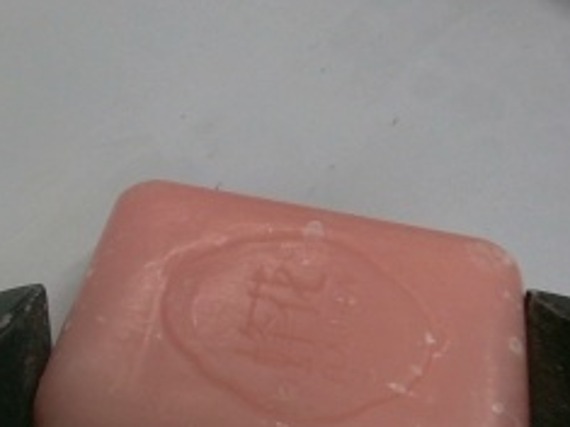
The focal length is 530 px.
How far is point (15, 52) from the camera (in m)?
0.155
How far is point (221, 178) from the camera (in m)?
0.134
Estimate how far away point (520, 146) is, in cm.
14.0
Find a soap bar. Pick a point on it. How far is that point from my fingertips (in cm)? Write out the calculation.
Where the fingertips would meet: at (273, 316), depth ≈ 11.4 cm
Soap bar: at (287, 374), depth ≈ 7.5 cm
Forward = object depth − fingertip depth = 7.5 − 11.4 = -3.9 cm
Right of the fingertips ≈ -0.1 cm
Down from the fingertips ≈ 0.6 cm
Distance = √(forward² + right² + down²) = √((-3.9)² + (-0.1)² + 0.6²) = 3.9 cm
